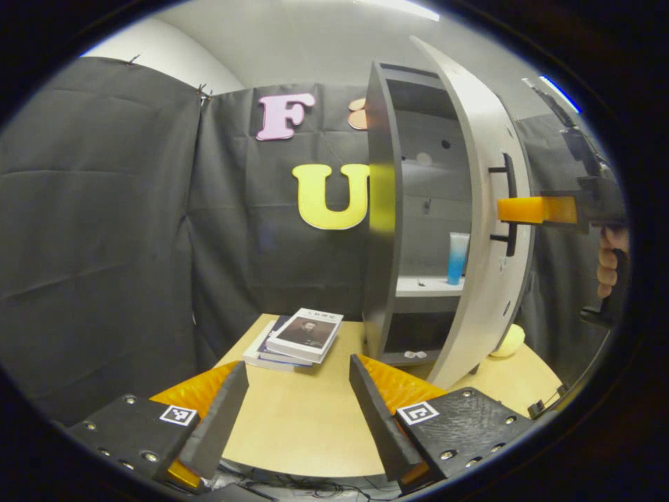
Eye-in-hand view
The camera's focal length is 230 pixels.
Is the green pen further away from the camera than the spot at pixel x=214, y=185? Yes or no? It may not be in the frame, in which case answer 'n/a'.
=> n/a
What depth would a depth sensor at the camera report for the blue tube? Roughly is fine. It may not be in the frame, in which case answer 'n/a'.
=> 494 millimeters.
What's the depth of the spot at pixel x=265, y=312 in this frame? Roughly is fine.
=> 1016 millimeters.
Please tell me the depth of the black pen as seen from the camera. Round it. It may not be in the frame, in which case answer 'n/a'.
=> n/a
